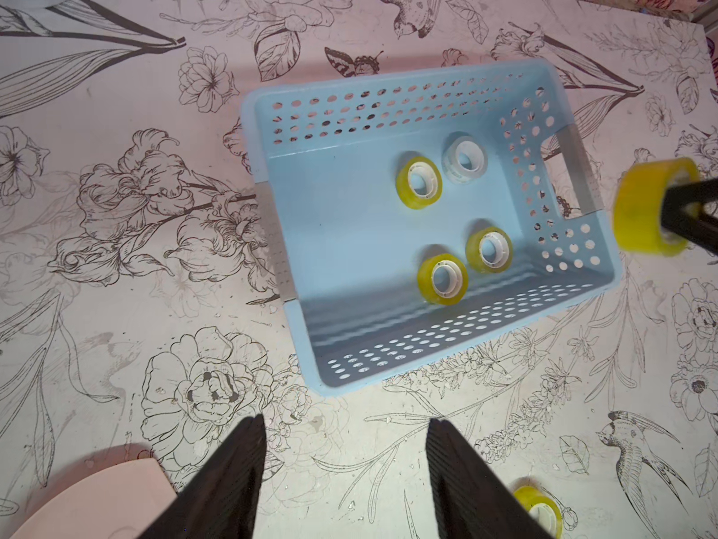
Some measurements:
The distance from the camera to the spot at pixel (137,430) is 23.9 centimetres.
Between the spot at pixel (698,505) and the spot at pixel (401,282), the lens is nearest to the spot at pixel (401,282).
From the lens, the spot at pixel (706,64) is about 47.1 centimetres away.
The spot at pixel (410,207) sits 31.9 centimetres from the camera.
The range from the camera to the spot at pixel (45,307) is 23.3 centimetres.
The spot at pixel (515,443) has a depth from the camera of 32.1 centimetres.
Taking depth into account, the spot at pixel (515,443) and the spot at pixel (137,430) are 35.3 centimetres apart.
